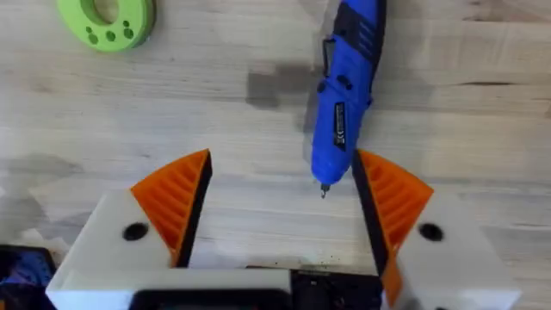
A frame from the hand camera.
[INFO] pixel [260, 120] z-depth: 0.356 meters
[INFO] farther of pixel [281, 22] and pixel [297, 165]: pixel [297, 165]
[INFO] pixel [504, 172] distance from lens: 0.361 meters
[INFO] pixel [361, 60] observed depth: 0.283 meters
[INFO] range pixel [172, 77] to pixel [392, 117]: 0.243 meters
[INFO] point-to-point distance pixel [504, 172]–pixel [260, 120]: 0.286 meters
